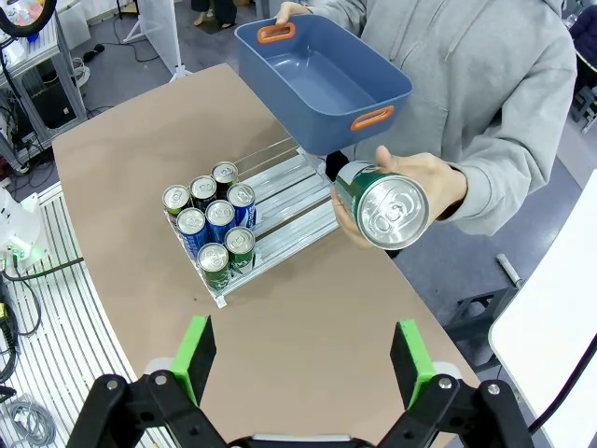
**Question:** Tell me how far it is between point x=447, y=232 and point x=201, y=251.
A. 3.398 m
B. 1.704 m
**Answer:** B

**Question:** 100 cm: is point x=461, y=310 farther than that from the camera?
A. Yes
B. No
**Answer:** A

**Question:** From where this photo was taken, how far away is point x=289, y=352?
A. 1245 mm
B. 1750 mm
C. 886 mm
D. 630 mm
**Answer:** D

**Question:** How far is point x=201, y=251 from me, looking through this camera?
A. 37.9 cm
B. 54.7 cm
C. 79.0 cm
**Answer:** B

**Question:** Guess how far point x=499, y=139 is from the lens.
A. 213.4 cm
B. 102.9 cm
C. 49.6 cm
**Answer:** C

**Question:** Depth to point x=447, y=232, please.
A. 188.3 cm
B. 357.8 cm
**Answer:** A

